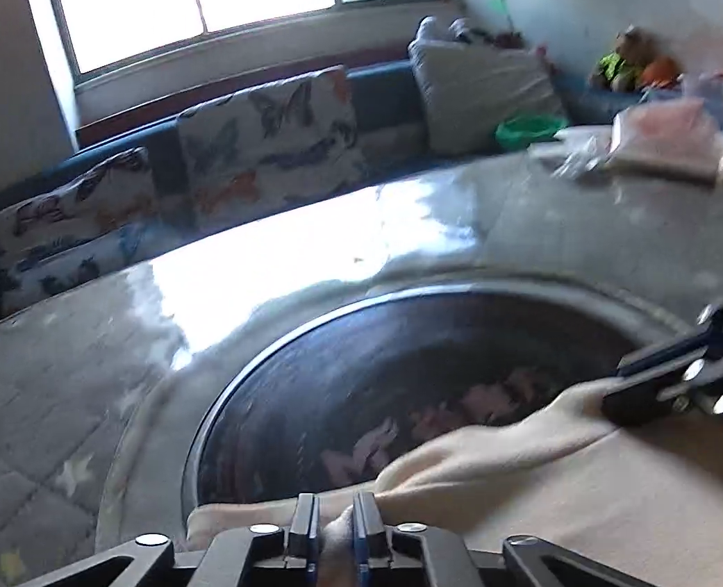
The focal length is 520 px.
Determine the additional camera distance of pixel (76,53) over pixel (12,577).
Answer: 190.5 cm.
Quick one: depth of pixel (663,200)?
Answer: 41.2 cm.
For this photo, is pixel (294,453) or pixel (423,1) closer to the camera?
Answer: Pixel (294,453).
Which sits closer to the camera, pixel (549,260) or pixel (669,25), in this frame?
Answer: Pixel (549,260).
Measure pixel (663,200) to pixel (549,260), straight line.
Answer: 18.1 cm.
